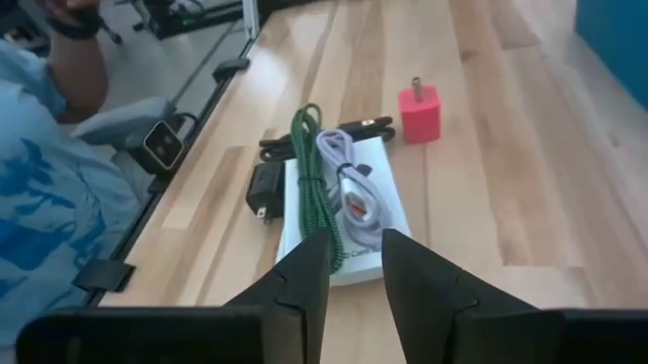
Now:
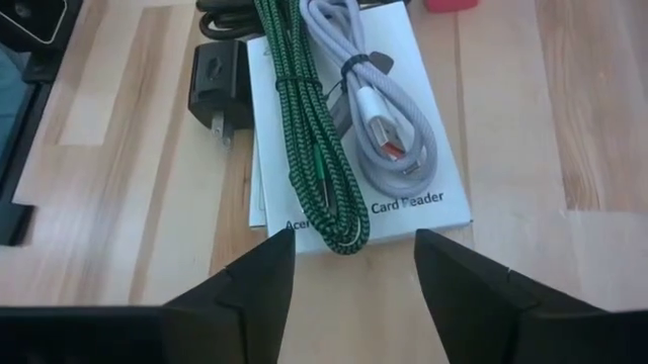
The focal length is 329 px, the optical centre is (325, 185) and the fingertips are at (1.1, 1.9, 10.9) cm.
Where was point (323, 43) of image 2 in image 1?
[327, 158]
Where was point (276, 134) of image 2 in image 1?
[296, 212]
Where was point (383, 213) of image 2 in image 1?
[359, 256]
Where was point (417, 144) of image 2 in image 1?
[376, 208]
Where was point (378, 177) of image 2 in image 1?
[356, 234]
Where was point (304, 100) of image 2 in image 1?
[313, 190]
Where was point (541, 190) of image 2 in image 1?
[483, 253]
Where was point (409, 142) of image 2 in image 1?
[371, 207]
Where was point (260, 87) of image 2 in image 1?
[290, 186]
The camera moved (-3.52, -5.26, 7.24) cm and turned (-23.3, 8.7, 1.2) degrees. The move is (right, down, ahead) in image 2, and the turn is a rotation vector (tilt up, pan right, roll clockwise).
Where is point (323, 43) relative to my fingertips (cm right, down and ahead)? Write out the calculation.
Match in image 1: (327, 158)
Lens distortion: small
Corrected for the turn = (327, 158) rotated by (23.3, -8.7, -1.2) degrees = (271, 9)
Parallax in x = 271 - 323 = -52 px
Pixels from centre = 271 - 325 = -54 px
Depth = (focal length * move right - pixels from centre * move ahead) / parallax = (329 * (-3.52) - (-54) * 7.24) / (-52) = (-1158.08 - (-390.96)) / (-52) = -767.12 / (-52) = 14.8 cm
Right of the camera = (x - centre x) * depth / focal length = (323 - 325) * 14.8 / 329 = -0.1 cm
Down from the camera = (y - centre y) * depth / focal length = (43 - 185) * 14.8 / 329 = -6.4 cm
From the fingertips = (right, down, depth) - fingertips = (-0.1, -6.4, 14.8) - (1.1, 1.9, 10.9) = (-1.2, -8.3, 3.9) cm
Between the fingers? no
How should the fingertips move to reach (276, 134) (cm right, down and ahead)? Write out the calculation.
Match in image 1: (296, 212)
Lens distortion: small
Corrected for the turn = (296, 212) rotated by (23.3, -8.7, -1.2) degrees = (240, 74)
Parallax in y = 74 - 134 = -60 px
Pixels from centre = 74 - 185 = -111 px
Depth = (focal length * move down - pixels from centre * move ahead) / parallax = (329 * (-5.26) - (-111) * 7.24) / (-60) = (-1730.54 - (-803.64)) / (-60) = -926.9 / (-60) = 15.4 cm
Right of the camera = (x - centre x) * depth / focal length = (276 - 325) * 15.4 / 329 = -2.3 cm
Down from the camera = (y - centre y) * depth / focal length = (134 - 185) * 15.4 / 329 = -2.4 cm
From the fingertips = (right, down, depth) - fingertips = (-2.3, -2.4, 15.4) - (1.1, 1.9, 10.9) = (-3.4, -4.3, 4.5) cm
Between the fingers? no
